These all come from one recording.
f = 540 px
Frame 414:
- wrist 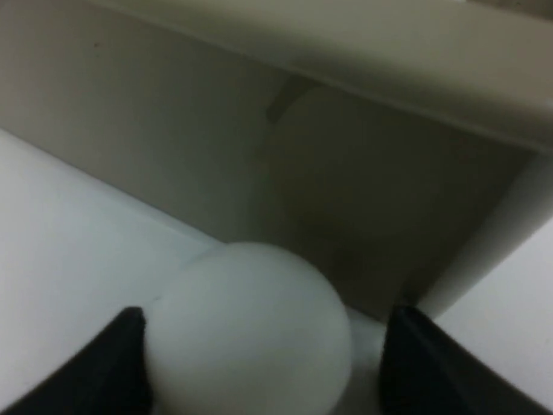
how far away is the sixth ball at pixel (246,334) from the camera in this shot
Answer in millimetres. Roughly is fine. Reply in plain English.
The depth is 98 millimeters.
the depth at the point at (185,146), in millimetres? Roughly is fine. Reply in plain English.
Roughly 111 millimeters.
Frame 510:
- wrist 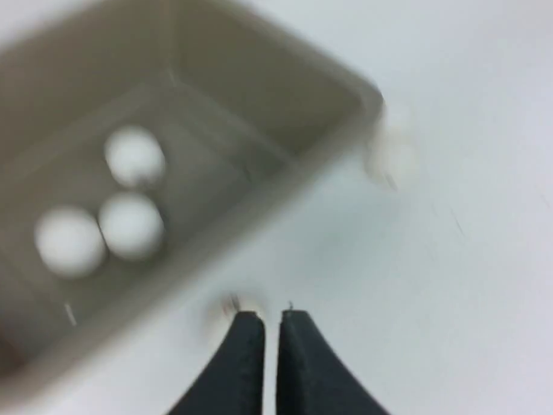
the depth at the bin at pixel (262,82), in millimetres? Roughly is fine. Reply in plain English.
It's 405 millimeters away.
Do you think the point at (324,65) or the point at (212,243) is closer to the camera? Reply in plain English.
The point at (212,243) is closest.
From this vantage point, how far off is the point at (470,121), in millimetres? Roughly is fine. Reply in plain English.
474 millimeters, roughly.
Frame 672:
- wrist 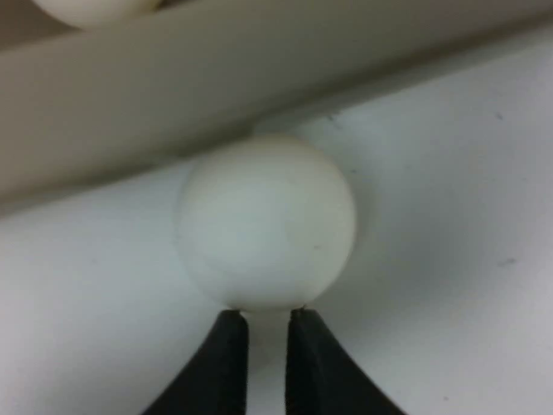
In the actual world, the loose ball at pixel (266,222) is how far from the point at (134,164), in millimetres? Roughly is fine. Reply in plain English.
The distance is about 37 millimeters.
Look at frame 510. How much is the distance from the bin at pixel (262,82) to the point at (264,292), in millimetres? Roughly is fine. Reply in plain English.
The distance is about 155 millimeters.
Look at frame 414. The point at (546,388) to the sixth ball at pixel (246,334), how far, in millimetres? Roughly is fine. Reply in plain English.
Roughly 68 millimeters in a straight line.
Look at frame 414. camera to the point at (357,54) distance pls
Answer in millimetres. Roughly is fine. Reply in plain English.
I'd estimate 61 millimeters.
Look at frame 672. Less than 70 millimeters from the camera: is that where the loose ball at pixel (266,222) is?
no
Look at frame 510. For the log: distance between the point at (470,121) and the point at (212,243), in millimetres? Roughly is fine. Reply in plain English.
My estimate is 293 millimeters.
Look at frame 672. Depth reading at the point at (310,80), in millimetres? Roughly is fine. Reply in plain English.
The depth is 156 millimeters.
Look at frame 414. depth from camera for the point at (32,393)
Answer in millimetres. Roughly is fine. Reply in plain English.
Estimated at 81 millimeters.
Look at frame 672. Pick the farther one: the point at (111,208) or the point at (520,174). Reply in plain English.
The point at (520,174) is further away.
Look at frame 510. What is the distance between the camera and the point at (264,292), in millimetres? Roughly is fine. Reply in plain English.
It's roughly 364 millimeters from the lens.
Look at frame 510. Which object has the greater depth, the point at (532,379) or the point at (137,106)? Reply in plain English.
The point at (137,106) sits farther back.
